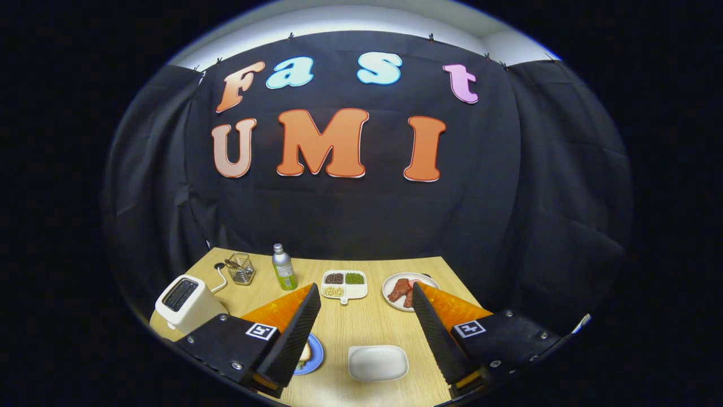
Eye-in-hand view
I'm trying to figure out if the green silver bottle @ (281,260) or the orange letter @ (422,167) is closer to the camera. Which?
the green silver bottle
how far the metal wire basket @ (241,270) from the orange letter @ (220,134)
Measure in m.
0.740 meters
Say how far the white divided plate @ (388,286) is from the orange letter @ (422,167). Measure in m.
0.530 meters
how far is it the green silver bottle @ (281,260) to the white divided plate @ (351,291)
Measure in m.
0.255 meters
